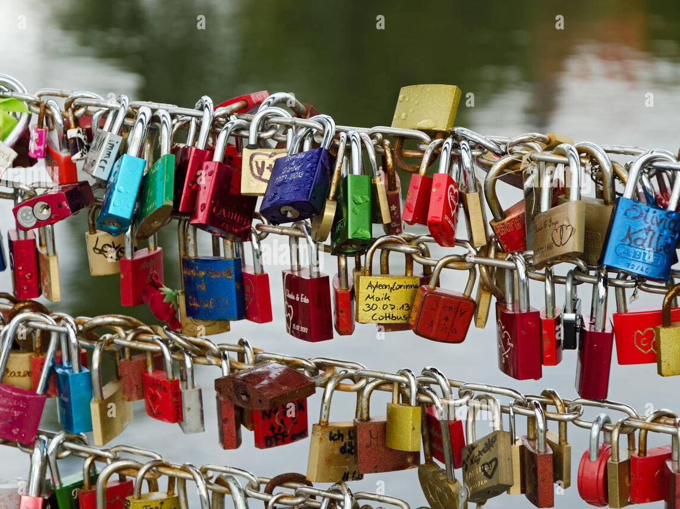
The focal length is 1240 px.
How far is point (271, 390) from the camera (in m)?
0.686
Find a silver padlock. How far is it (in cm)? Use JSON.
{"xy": [190, 400], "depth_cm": 73.7}
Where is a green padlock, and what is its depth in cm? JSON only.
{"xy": [157, 184], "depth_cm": 67.3}
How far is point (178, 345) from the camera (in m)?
0.753
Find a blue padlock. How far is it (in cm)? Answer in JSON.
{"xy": [125, 181], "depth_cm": 67.3}
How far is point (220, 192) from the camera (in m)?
0.674
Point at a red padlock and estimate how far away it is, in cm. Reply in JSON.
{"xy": [595, 346], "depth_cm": 64.7}
